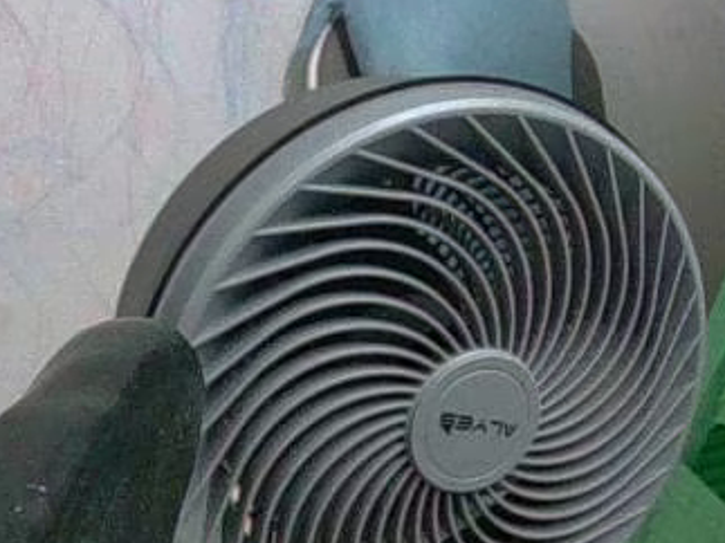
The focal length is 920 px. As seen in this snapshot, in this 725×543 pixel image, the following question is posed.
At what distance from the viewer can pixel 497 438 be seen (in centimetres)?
36.8

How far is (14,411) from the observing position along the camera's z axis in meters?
0.076

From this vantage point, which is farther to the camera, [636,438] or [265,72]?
[265,72]

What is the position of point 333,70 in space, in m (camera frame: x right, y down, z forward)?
(-0.031, -0.224, 1.054)

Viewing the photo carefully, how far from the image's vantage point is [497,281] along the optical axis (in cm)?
36.0

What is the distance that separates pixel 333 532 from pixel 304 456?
3.8 cm

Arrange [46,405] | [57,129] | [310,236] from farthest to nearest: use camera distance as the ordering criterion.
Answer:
[57,129], [310,236], [46,405]

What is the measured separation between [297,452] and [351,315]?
0.055 meters

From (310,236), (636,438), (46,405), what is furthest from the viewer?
(636,438)

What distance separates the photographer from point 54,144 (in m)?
1.053

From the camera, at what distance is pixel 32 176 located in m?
1.057

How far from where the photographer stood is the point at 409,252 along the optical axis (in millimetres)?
335

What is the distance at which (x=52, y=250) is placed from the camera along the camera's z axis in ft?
3.592

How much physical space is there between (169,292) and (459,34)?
0.786 meters

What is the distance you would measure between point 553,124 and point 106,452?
0.302 meters

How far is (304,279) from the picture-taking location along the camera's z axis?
32.2cm

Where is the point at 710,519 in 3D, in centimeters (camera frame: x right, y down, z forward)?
(36.0, 25.7, 90.8)

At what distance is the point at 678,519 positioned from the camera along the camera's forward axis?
37.43 inches

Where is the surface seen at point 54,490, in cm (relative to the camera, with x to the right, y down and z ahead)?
(-2.2, 1.6, 6.6)

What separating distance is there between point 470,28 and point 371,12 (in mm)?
113

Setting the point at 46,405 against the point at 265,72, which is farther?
the point at 265,72

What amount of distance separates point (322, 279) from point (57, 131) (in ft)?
2.657
